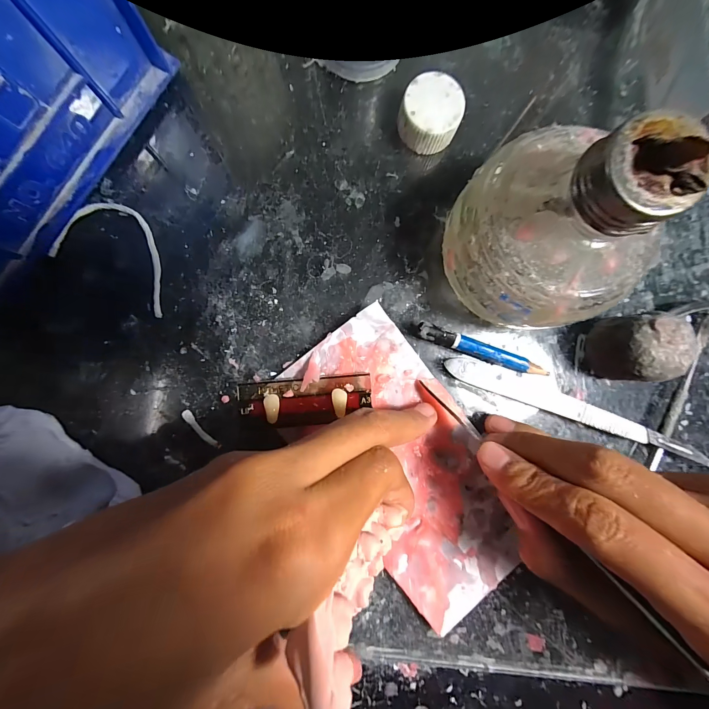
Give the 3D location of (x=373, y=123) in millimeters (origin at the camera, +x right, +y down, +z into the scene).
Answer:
(9, -114, 155)

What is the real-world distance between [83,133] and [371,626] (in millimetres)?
258

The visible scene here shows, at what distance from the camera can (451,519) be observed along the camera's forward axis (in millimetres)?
153

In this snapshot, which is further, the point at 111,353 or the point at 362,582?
the point at 111,353

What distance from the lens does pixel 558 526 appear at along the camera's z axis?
10.4 cm

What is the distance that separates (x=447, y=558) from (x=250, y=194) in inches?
7.93

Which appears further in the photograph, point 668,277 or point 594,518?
point 668,277

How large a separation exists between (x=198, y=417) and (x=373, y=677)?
155mm

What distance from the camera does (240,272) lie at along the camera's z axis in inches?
5.97

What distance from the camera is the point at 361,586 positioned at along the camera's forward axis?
12.4 cm

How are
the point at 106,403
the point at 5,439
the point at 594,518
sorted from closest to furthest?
the point at 594,518 → the point at 5,439 → the point at 106,403

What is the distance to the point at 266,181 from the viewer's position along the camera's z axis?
0.153 m

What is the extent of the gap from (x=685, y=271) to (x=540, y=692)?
0.748 ft

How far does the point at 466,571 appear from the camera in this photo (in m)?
0.153

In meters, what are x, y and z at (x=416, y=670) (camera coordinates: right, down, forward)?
(0.031, 0.157, 0.156)

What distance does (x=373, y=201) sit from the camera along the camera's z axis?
15.7cm

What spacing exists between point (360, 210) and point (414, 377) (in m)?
0.088

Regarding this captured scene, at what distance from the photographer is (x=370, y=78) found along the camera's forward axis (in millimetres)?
154

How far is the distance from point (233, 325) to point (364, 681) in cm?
18.6

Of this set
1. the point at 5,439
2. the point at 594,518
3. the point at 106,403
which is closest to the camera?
the point at 594,518

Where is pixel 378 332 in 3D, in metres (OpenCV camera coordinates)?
(0.012, -0.010, 0.151)

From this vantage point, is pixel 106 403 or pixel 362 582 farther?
pixel 106 403

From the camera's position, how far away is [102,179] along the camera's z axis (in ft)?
0.478
